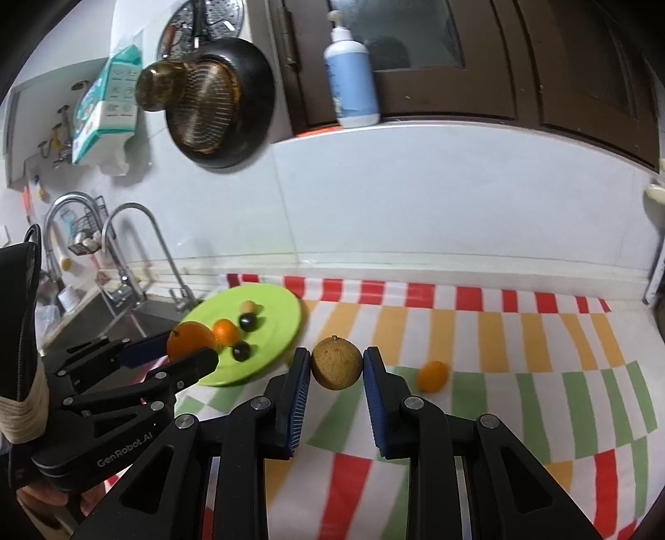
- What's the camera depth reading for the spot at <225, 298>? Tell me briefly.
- Somewhere near 43 cm.
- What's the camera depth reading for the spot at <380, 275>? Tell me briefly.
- Somewhere near 39 cm.
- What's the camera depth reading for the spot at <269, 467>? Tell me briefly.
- Somewhere near 19 cm.
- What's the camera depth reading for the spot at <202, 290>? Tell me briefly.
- Somewhere near 51 cm.
